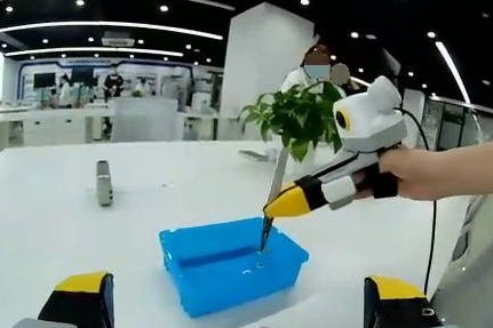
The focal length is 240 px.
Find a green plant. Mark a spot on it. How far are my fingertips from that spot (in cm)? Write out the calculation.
Where the fingertips would meet: at (248, 274), depth ~ 11.6 cm
Green plant: at (297, 114), depth ~ 70.3 cm
Forward = object depth - fingertip depth = 70.3 - 11.6 = 58.7 cm
Right of the fingertips ~ 16.5 cm
Down from the fingertips ~ -19.9 cm
Straight-line distance = sqrt(forward**2 + right**2 + down**2) = sqrt(58.7**2 + 16.5**2 + (-19.9)**2) = 64.1 cm
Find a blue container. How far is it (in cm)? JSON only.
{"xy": [216, 264], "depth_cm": 32.5}
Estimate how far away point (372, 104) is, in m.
0.23
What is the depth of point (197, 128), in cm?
387.0
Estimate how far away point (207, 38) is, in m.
4.72
